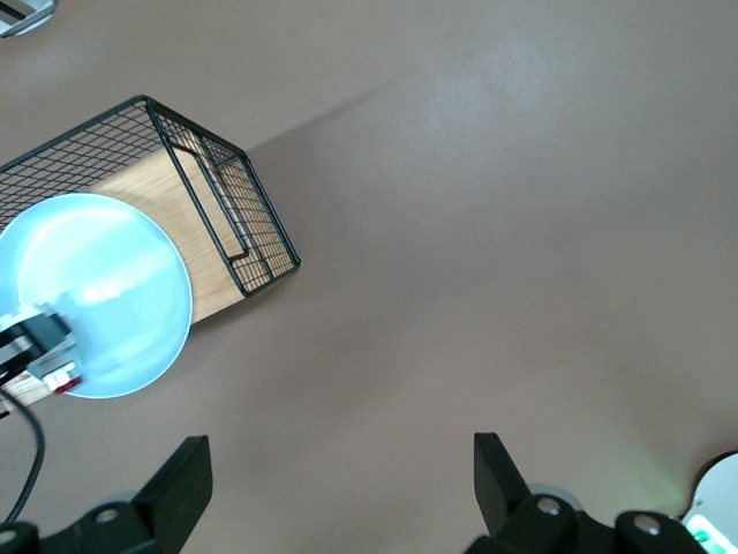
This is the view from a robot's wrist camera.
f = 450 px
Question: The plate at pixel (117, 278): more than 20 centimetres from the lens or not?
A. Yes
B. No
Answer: A. Yes

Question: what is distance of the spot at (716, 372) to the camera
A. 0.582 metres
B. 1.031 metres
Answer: A. 0.582 metres

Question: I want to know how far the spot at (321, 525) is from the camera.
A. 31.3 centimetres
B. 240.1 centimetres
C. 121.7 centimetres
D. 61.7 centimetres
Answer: D. 61.7 centimetres

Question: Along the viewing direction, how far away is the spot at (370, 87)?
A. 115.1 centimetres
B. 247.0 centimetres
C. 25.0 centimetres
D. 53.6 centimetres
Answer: D. 53.6 centimetres

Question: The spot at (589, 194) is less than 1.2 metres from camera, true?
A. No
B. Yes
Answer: B. Yes

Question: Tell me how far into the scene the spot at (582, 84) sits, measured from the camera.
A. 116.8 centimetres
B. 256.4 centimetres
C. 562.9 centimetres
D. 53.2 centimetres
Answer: D. 53.2 centimetres

